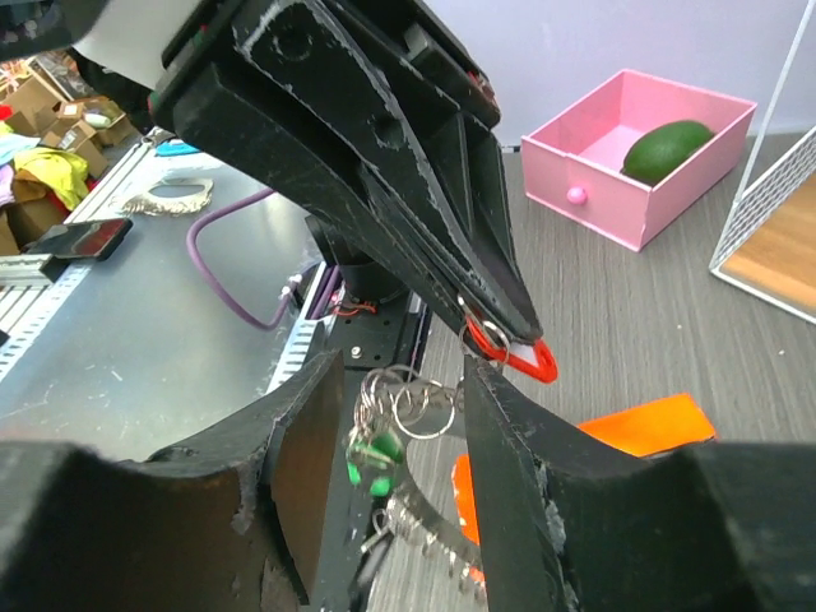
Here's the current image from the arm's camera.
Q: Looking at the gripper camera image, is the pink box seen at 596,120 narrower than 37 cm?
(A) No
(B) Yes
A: (B)
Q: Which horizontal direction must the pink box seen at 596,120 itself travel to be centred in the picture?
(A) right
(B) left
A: (B)
